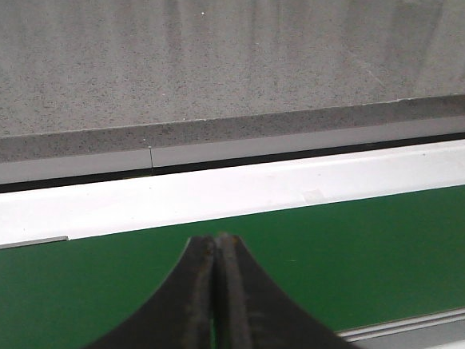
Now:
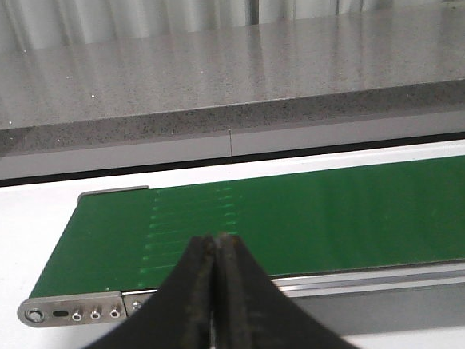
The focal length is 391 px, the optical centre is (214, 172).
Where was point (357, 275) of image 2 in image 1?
hidden
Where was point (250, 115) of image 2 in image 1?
[171, 134]
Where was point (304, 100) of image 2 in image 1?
[223, 120]
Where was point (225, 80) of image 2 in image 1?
[143, 83]
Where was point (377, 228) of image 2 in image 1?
[287, 290]
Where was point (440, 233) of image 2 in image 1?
[337, 296]
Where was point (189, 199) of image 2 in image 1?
[113, 253]
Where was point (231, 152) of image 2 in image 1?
[151, 164]
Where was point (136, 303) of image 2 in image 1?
out of view
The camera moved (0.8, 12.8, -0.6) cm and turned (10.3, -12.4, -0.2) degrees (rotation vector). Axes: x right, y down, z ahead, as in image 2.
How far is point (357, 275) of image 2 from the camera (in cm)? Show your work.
Match in image 1: hidden, so can't triangulate
Depth by eye ~ 29.0 cm
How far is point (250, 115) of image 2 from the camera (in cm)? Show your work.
Match in image 1: (171, 134)
Lens distortion: small
Without the rotation = (171, 134) rotated by (-10.3, 12.4, 0.2) degrees = (256, 205)
Parallax in y = 205 - 115 = 90 px
Pixels from centre = 205 - 172 = 33 px
Depth = (focal length * move down - pixels from centre * move ahead) / parallax = (391 * 12.8 - 33 * (-0.6)) / 90 = (5004.8 - (-19.8)) / 90 = 5024.6 / 90 = 55.8 cm
